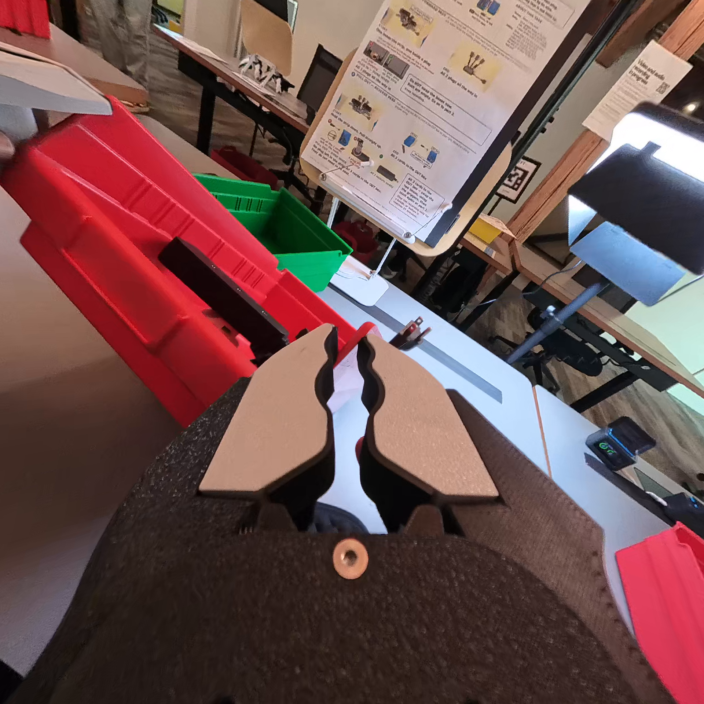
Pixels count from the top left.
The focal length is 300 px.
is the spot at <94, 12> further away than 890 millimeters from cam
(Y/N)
Y
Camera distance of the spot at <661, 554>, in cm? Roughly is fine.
40 centimeters
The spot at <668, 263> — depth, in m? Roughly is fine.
0.51 meters
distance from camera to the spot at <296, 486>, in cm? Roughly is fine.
7 centimeters
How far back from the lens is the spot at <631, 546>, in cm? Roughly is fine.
44 centimeters
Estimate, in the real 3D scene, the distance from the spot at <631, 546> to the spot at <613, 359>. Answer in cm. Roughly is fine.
161 centimeters
